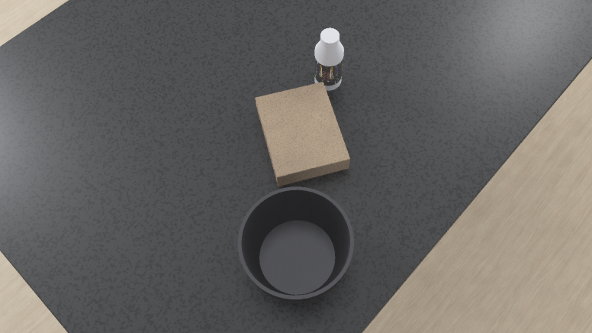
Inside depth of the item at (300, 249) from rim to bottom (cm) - 7.8 cm
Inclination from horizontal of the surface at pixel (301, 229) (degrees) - 0°
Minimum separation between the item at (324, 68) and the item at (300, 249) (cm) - 22.1 cm
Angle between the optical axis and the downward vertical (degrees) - 26°
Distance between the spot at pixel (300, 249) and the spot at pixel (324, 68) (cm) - 29.4 cm
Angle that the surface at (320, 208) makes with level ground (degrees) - 79°
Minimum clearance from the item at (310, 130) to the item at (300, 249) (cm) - 4.5 cm
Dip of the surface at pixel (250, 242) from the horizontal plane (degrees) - 75°
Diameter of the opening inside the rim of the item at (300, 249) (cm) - 14.6 cm
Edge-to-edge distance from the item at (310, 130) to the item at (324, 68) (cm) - 0.7 cm
